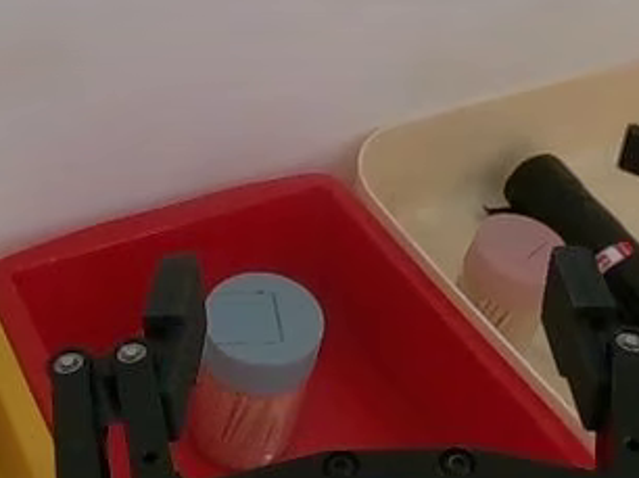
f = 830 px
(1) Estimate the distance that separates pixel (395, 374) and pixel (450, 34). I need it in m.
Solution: Around 0.188 m.
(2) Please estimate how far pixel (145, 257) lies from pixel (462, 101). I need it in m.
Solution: Around 0.218 m.
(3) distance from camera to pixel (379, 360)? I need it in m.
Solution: Around 0.429 m.
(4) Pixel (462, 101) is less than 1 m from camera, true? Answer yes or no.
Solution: Yes.
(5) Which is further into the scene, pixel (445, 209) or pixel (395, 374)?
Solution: Pixel (445, 209).
